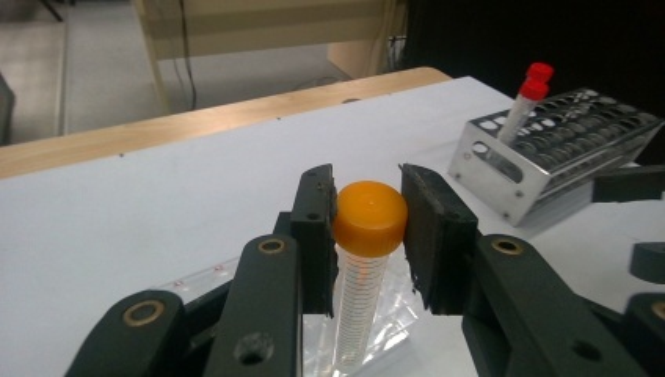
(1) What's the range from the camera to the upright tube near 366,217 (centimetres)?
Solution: Maybe 9.7 cm.
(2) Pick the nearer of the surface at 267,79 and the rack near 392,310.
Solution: Going with the rack near 392,310.
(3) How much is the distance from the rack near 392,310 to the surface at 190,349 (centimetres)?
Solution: The distance is about 23.5 cm.
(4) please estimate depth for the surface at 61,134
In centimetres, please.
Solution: I'd say 152.1 cm.
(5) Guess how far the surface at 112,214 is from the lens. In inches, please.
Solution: Its depth is about 12.7 in.
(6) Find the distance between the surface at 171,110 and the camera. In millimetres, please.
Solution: 1675 mm, roughly.
